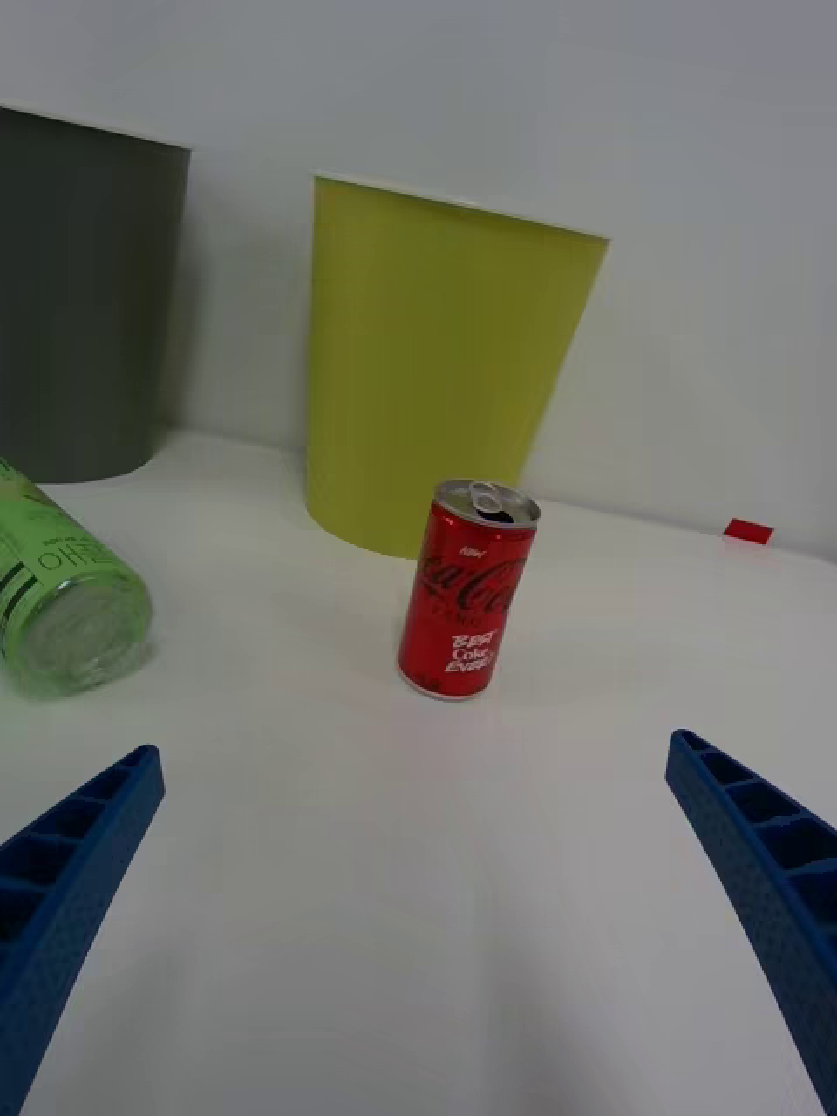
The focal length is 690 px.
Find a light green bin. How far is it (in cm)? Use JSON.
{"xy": [438, 375], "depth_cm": 41.8}
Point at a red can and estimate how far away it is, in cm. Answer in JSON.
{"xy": [464, 590], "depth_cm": 32.2}
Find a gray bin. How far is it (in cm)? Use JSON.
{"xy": [81, 297], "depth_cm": 42.8}
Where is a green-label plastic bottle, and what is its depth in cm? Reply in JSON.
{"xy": [56, 593], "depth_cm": 27.6}
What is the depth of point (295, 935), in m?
0.230
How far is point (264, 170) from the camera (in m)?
0.523
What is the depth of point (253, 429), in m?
0.624
